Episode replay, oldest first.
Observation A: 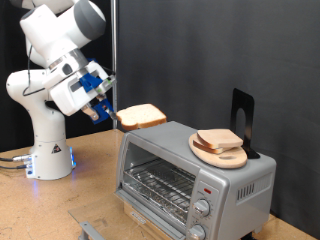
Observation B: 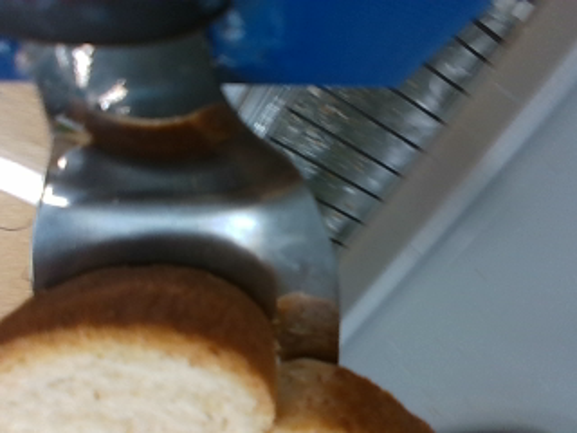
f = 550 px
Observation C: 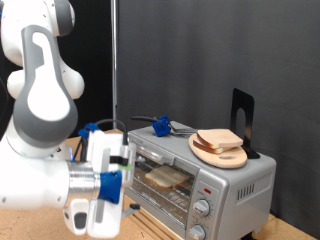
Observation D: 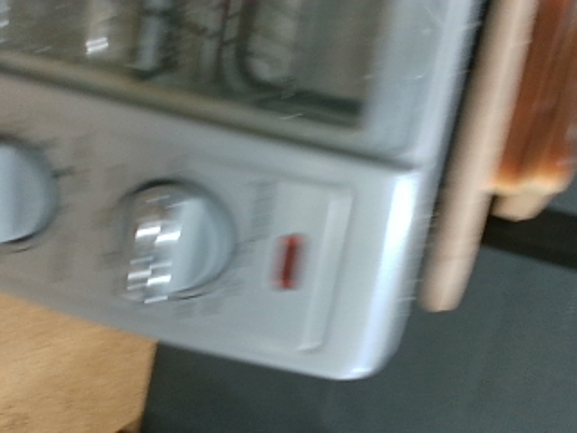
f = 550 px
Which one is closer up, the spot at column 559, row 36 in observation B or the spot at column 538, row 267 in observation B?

spot at column 559, row 36 in observation B

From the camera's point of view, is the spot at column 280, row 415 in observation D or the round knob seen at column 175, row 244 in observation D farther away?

spot at column 280, row 415 in observation D

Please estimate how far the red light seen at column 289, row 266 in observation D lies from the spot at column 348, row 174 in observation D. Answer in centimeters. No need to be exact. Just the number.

4

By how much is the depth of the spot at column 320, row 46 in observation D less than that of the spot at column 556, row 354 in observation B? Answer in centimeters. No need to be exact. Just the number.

4

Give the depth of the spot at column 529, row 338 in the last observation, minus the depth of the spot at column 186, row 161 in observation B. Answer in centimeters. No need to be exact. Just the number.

40

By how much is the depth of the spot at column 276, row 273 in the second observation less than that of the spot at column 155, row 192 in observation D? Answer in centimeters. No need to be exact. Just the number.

9

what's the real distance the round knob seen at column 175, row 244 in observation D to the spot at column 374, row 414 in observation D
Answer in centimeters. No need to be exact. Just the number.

42

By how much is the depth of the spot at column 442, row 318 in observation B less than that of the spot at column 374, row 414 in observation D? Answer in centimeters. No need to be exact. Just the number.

33

